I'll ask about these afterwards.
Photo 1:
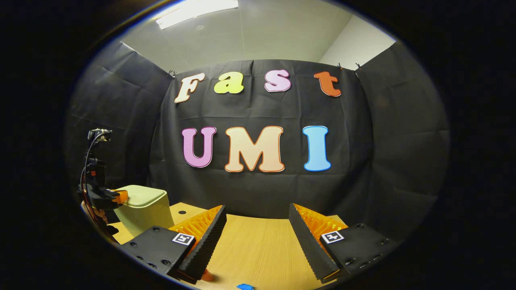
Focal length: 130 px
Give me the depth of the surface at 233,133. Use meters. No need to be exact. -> Close to 0.77 metres.
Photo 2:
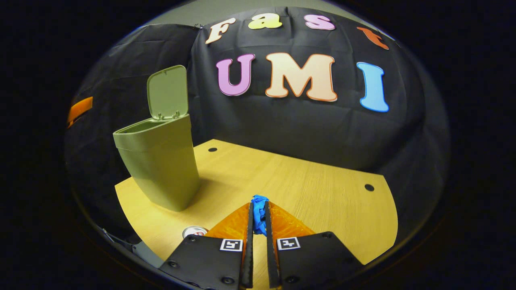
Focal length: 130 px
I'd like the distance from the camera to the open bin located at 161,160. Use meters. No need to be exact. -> Approximately 0.24 metres.
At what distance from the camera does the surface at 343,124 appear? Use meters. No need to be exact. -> Maybe 0.49 metres.
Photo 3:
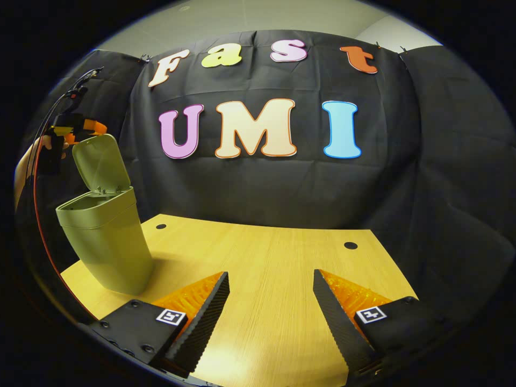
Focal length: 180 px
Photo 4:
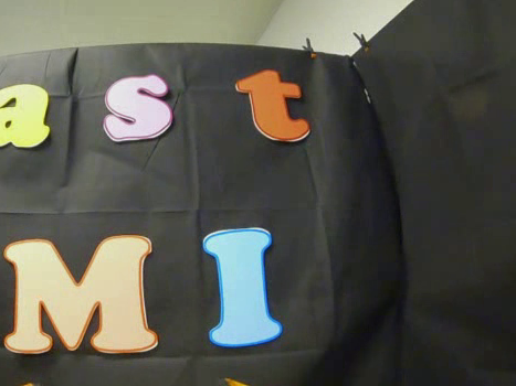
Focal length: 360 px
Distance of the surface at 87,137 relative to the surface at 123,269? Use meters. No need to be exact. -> Close to 0.40 metres.
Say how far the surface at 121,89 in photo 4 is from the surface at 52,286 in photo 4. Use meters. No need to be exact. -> The distance is about 0.63 metres.
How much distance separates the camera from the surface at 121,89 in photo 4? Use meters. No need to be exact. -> Its depth is about 0.93 metres.
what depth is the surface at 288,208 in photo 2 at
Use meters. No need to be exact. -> Close to 0.36 metres.
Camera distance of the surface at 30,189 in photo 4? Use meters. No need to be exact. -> About 0.74 metres from the camera.
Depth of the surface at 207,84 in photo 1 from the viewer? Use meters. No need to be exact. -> Estimated at 0.84 metres.
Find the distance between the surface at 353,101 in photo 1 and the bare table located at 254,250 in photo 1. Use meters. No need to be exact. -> Looks like 1.12 metres.
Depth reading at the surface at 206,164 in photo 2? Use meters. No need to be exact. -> Depth: 0.60 metres.
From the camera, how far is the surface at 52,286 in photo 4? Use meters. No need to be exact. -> 0.65 metres from the camera.
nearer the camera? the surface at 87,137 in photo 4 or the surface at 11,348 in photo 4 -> Pretty sure it's the surface at 11,348 in photo 4.
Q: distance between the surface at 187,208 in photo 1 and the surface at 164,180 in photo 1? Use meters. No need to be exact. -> Just about 0.35 metres.
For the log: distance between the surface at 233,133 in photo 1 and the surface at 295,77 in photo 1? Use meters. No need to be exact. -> My estimate is 0.64 metres.
